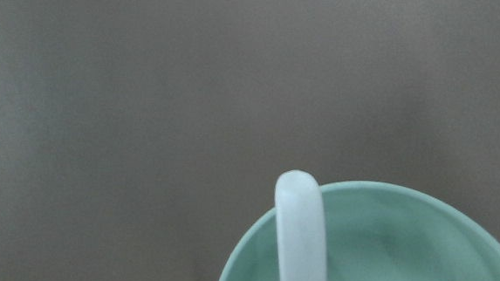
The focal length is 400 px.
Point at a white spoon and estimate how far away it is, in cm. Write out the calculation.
Pixel: (299, 211)
Opposite edges: (278, 243), (325, 241)
Size in pixels = √((325 - 278)² + (243 - 241)²) = 47 px
Physical size ≈ 1.5 cm
Depth = focal length · physical size / size in pixels = 400 · 1.5 / 47 = 12.8 cm
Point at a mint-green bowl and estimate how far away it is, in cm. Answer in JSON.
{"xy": [408, 255], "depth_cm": 20.3}
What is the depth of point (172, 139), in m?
0.260
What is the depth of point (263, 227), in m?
0.179
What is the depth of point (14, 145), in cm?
29.2
